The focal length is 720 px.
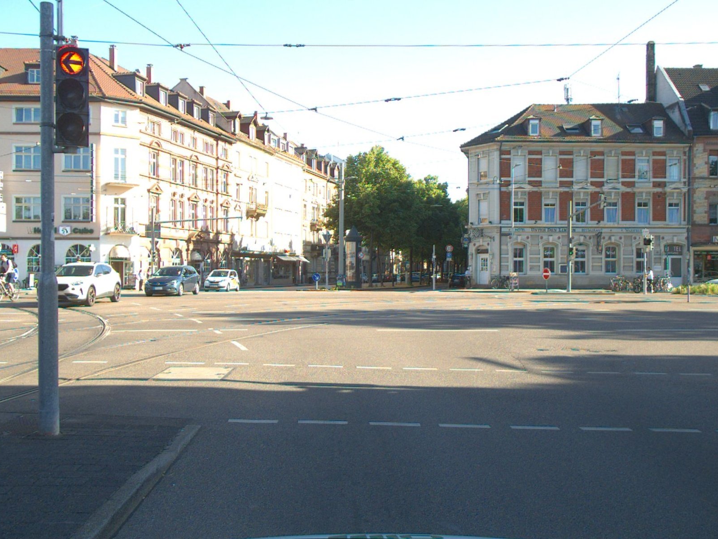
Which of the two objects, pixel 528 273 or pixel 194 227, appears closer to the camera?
pixel 528 273

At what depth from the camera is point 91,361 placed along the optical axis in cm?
1067

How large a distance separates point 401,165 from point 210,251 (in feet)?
67.9

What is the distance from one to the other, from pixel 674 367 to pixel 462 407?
5.16m

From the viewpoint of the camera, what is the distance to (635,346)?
554 inches

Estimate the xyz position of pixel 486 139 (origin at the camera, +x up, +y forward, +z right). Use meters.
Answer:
(10.08, 59.04, 10.38)

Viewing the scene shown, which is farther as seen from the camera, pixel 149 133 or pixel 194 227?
pixel 194 227

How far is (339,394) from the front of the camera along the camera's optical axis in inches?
332

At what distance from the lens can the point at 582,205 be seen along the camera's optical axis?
59.0 metres

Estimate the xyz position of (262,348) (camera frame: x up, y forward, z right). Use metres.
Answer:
(-1.33, 12.74, -1.69)

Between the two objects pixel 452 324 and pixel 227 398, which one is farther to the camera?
pixel 452 324

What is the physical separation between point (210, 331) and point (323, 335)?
8.54ft

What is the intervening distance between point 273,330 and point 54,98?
10449 millimetres

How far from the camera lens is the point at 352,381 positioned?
942 centimetres

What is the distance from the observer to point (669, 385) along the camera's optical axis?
9677mm

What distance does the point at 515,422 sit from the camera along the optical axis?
23.8 ft

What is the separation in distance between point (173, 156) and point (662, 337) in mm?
55067

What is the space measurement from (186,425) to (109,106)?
181ft

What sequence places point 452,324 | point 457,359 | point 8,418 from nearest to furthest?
point 8,418 → point 457,359 → point 452,324

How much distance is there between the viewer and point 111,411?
7.11 metres

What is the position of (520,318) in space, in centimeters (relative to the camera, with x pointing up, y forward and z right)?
(-133, 2069, 460)

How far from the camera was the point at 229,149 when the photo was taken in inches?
2967

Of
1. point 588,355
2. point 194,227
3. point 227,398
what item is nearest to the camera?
point 227,398
